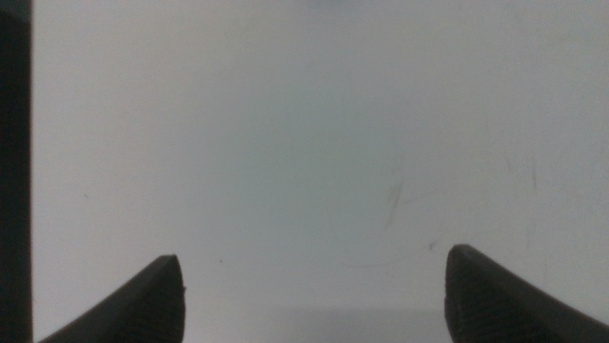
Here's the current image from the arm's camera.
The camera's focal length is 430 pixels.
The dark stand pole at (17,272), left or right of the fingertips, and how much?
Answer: 8.4 in left
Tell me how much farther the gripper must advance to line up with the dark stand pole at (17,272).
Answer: about 6.6 in
